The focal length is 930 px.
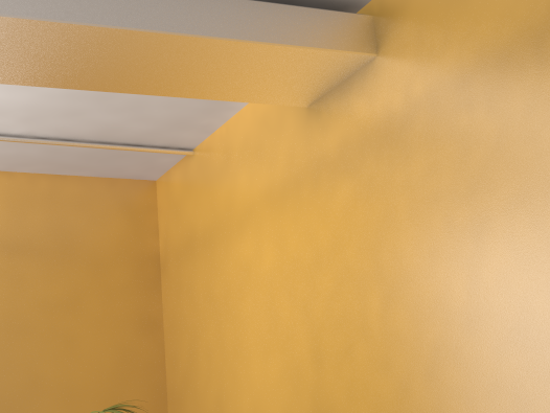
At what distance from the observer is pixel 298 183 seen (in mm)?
7293

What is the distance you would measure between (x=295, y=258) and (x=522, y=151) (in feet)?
8.50

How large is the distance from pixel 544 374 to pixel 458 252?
0.95 m

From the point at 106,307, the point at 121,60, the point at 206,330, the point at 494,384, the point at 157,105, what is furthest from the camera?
the point at 106,307

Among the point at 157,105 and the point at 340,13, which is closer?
the point at 340,13

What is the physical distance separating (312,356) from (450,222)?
1883 millimetres

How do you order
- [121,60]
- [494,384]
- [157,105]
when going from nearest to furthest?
[494,384]
[121,60]
[157,105]

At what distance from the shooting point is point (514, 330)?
16.5 ft

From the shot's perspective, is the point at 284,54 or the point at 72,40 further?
the point at 284,54

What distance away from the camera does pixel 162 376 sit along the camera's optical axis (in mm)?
9669

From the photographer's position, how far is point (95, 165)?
376 inches

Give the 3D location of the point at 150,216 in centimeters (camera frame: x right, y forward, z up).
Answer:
(-137, 1008, -11)

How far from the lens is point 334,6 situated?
21.4 feet

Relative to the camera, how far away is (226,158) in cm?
855

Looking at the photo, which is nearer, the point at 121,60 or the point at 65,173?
the point at 121,60

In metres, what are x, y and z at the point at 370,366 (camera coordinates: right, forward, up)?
(0.64, 6.25, -1.08)

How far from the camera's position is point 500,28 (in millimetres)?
5289

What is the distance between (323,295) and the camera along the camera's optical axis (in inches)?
270

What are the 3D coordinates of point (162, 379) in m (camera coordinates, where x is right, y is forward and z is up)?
(-1.19, 9.66, -1.82)

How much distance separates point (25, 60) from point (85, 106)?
209cm

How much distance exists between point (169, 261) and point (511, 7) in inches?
212

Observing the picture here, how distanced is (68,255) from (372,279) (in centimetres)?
430

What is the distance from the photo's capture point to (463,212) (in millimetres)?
5477
